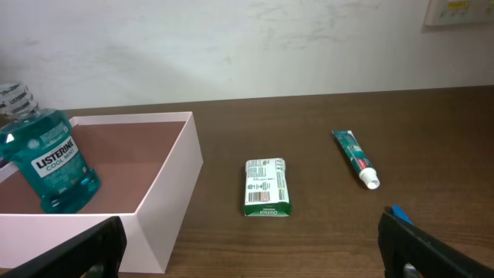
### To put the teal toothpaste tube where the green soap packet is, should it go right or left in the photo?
left

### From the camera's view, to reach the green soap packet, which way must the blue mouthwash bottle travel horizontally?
right

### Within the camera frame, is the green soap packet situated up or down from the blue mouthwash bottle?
down

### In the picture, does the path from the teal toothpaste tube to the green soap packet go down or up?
down

